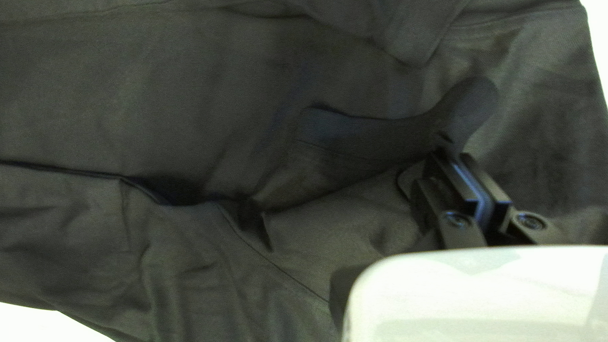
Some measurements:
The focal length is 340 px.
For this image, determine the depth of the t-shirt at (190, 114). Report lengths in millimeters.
Roughly 263 mm
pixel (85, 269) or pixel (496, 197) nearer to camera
Pixel (496, 197)
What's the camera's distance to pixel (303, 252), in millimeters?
Roughly 231 mm
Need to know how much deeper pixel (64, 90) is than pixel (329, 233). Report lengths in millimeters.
Roughly 59 mm
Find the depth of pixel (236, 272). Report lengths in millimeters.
Roughly 251 mm
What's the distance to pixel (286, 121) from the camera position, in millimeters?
Roughly 249 mm
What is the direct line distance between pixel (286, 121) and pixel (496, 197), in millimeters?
Roughly 162 mm
